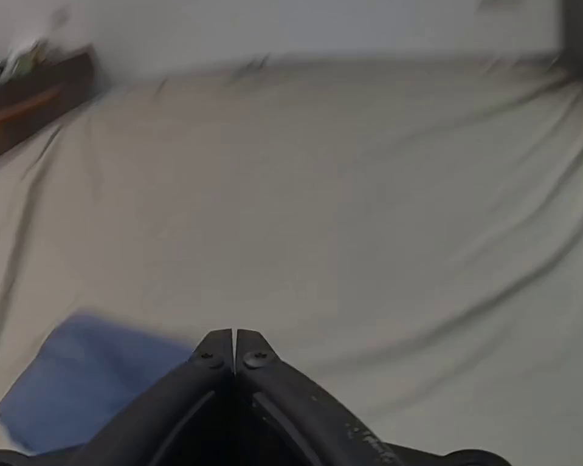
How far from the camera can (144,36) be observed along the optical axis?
1.404m

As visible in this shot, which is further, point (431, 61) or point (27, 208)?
point (431, 61)

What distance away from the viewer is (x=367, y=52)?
1.231 meters

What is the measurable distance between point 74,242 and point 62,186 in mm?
271

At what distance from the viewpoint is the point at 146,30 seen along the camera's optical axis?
4.535 ft

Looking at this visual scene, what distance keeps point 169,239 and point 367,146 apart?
39.7cm

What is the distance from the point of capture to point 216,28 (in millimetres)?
1310

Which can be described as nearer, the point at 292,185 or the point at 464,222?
the point at 464,222

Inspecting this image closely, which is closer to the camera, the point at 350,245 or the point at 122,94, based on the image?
the point at 350,245

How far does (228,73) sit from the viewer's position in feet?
4.451

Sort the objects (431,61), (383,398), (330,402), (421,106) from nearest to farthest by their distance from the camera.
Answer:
(330,402) < (383,398) < (421,106) < (431,61)

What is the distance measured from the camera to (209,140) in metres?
0.756

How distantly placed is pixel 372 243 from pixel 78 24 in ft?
6.556

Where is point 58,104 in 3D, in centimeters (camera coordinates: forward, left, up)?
(137.1, 116.5, 62.5)

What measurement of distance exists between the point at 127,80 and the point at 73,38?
18.64 inches

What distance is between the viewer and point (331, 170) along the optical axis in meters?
0.577

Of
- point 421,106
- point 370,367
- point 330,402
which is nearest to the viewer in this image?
point 330,402

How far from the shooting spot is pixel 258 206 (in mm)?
515

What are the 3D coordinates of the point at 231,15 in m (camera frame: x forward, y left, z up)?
(1.257, 0.236, 0.925)

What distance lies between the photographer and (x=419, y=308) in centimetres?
33.8

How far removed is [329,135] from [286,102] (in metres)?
0.282

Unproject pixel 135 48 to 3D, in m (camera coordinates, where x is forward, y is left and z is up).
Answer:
(1.462, 0.787, 0.935)

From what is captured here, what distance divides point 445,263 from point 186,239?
33.8 centimetres
